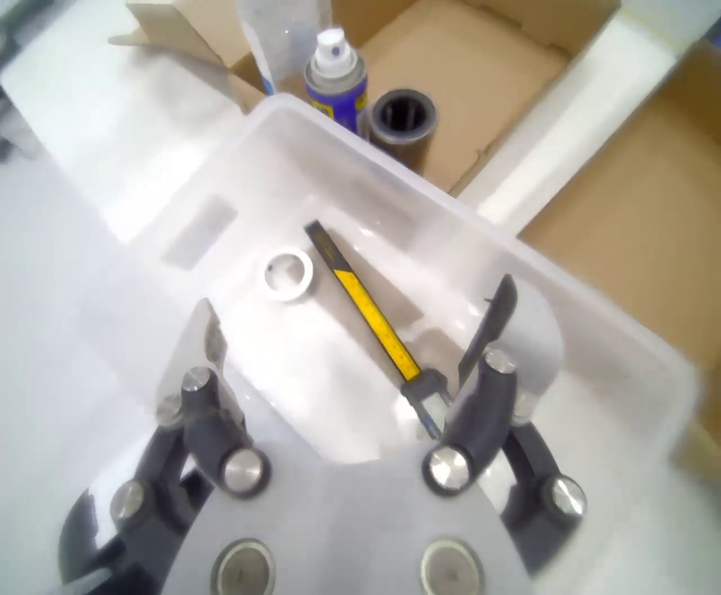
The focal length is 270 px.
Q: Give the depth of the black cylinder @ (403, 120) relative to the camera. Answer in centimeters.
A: Maybe 21.1 cm.
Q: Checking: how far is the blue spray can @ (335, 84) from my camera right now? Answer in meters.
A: Close to 0.175 m.
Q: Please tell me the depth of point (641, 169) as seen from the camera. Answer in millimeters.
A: Maybe 243 mm.
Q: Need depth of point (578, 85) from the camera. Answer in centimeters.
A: I'd estimate 27.0 cm.
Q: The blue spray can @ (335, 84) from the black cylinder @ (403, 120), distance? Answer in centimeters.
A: 6.3 cm
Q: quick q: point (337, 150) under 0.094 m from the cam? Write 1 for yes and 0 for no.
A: 0
